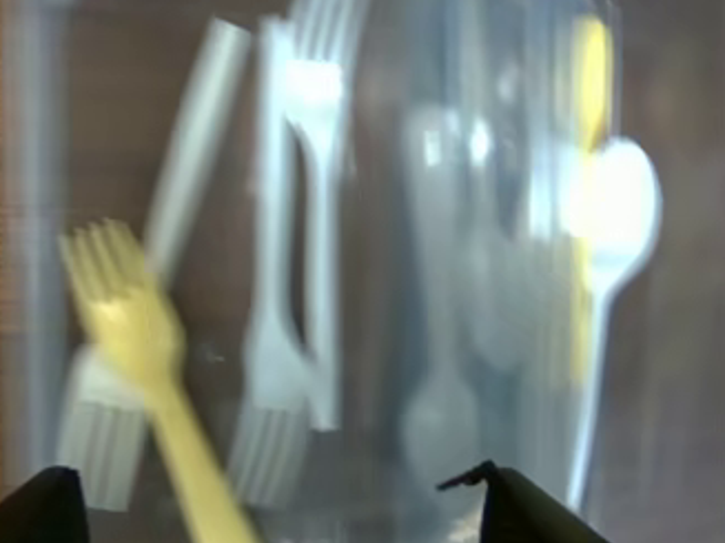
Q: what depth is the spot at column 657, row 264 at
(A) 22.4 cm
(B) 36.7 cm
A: (B) 36.7 cm
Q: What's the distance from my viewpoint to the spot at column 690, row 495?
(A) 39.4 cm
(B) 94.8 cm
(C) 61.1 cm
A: (A) 39.4 cm
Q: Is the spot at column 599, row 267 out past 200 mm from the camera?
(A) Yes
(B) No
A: (A) Yes
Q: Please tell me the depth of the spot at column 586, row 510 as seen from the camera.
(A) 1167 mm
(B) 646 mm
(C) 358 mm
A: (C) 358 mm
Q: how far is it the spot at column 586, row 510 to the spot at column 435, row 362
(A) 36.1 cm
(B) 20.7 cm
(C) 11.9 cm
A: (C) 11.9 cm
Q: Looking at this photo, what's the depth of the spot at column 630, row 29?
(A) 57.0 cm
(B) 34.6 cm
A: (B) 34.6 cm
